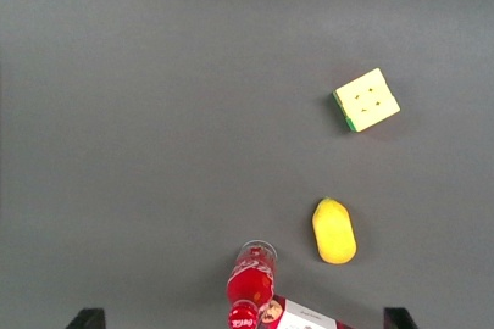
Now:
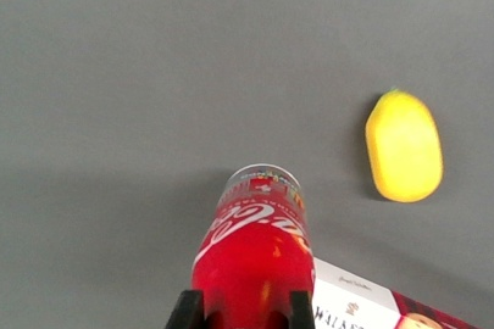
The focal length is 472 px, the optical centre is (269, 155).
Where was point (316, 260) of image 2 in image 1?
[287, 300]
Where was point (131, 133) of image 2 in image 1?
[174, 222]
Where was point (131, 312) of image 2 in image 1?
out of view
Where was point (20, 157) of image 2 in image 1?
[107, 237]
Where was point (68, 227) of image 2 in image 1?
[134, 280]
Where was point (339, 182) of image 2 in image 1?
[300, 251]
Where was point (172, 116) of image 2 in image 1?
[199, 212]
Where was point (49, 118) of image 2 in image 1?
[126, 214]
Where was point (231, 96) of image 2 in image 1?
[233, 201]
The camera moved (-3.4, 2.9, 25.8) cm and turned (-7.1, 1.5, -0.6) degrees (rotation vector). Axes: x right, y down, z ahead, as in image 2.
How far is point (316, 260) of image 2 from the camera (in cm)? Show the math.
Match in image 1: (287, 300)
Lens distortion: small
Without the rotation = (287, 300) rotated by (7.1, -1.5, 0.6) degrees = (273, 238)
Parallax in x = 273 - 316 = -43 px
Pixels from centre = 273 - 269 = 4 px
Depth = (focal length * move right - pixels from centre * move ahead) / parallax = (472 * (-3.4) - 4 * 25.8) / (-43) = (-1604.8 - 103.2) / (-43) = -1708 / (-43) = 39.7 cm
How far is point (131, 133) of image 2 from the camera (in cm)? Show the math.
Match in image 1: (174, 222)
Lens distortion: small
Without the rotation = (174, 222) rotated by (7.1, -1.5, 0.6) degrees = (162, 162)
Parallax in x = 162 - 131 = 31 px
Pixels from centre = 162 - 269 = -107 px
Depth = (focal length * move right - pixels from centre * move ahead) / parallax = (472 * (-3.4) - (-107) * 25.8) / 31 = (-1604.8 - (-2760.6)) / 31 = 1155.8 / 31 = 37.3 cm
